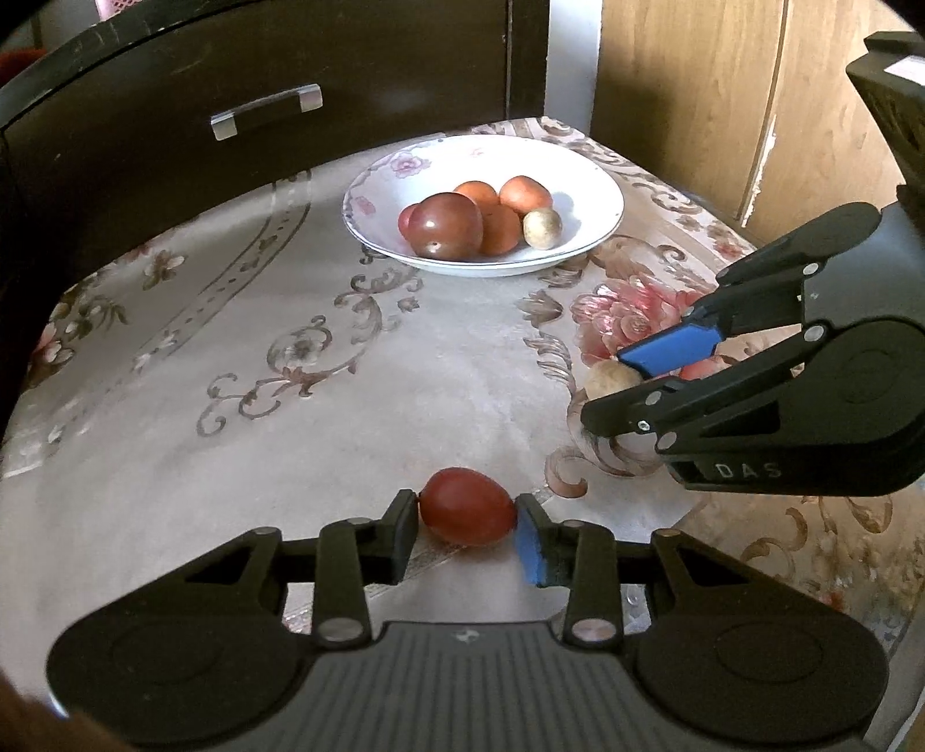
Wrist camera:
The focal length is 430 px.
> Is the small red tomato located at [461, 502] or is the white floral bowl the farther one from the camera?
the white floral bowl
> To grasp the small red tomato located at [461, 502], what opening width is needed?
33 millimeters
> Edge to edge, how wide is the brown fruit located at [444, 225]?
40 millimeters
